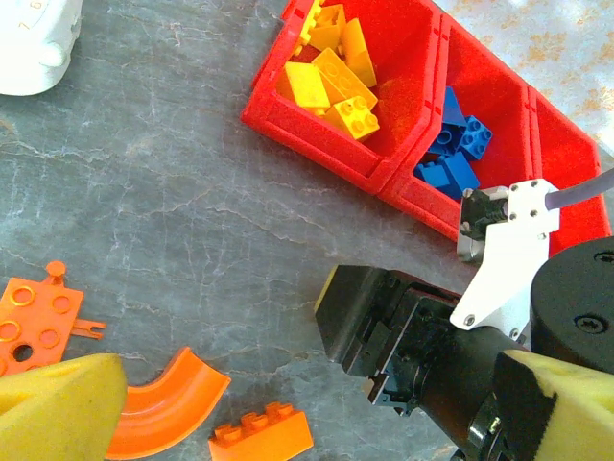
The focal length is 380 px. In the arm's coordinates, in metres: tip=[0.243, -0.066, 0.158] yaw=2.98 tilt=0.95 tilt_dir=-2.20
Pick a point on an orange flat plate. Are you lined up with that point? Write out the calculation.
Orange flat plate: at (34, 322)
Going straight down, the gripper lands at: (179, 374)
Offset right in the picture ~ -0.070 m
Offset up in the picture ~ 0.023 m
Picture right, in the arm's axes = (cos(yaw), sin(yaw)) = (cos(2.98), sin(2.98)) = (-0.987, 0.161)
Picture up, in the arm's axes = (-sin(yaw), cos(yaw)) = (-0.161, -0.987)
Move = offset right * picture right + offset up * picture up = -0.070 * (-0.987, 0.161) + 0.023 * (-0.161, -0.987) = (0.065, -0.034) m
Target = tip + move = (0.243, -0.066) + (0.065, -0.034) = (0.308, -0.100) m
Length of the move = sqrt(0.065**2 + (-0.034)**2) = 0.073 m
Lined up (within 0.02 m)? 0.073 >= 0.02, so no
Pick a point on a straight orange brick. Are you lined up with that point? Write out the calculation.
Straight orange brick: at (261, 437)
Going straight down, the gripper lands at: (179, 374)
Offset right in the picture ~ 0.042 m
Offset up in the picture ~ -0.032 m
Picture right, in the arm's axes = (cos(yaw), sin(yaw)) = (cos(2.98), sin(2.98)) = (-0.987, 0.161)
Picture up, in the arm's axes = (-sin(yaw), cos(yaw)) = (-0.161, -0.987)
Move = offset right * picture right + offset up * picture up = 0.042 * (-0.987, 0.161) + (-0.032) * (-0.161, -0.987) = (-0.036, 0.038) m
Target = tip + move = (0.243, -0.066) + (-0.036, 0.038) = (0.207, -0.028) m
Length of the move = sqrt((-0.036)**2 + 0.038**2) = 0.052 m
Lined up (within 0.02 m)? 0.052 >= 0.02, so no
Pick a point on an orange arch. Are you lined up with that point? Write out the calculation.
Orange arch: at (164, 404)
Going straight down, the gripper lands at: (179, 374)
Offset right in the picture ~ -0.006 m
Offset up in the picture ~ -0.015 m
Picture right, in the arm's axes = (cos(yaw), sin(yaw)) = (cos(2.98), sin(2.98)) = (-0.987, 0.161)
Picture up, in the arm's axes = (-sin(yaw), cos(yaw)) = (-0.161, -0.987)
Move = offset right * picture right + offset up * picture up = -0.006 * (-0.987, 0.161) + (-0.015) * (-0.161, -0.987) = (0.008, 0.014) m
Target = tip + move = (0.243, -0.066) + (0.008, 0.014) = (0.251, -0.052) m
Length of the move = sqrt(0.008**2 + 0.014**2) = 0.016 m
Lined up (within 0.02 m)? 0.016 < 0.02, so yes
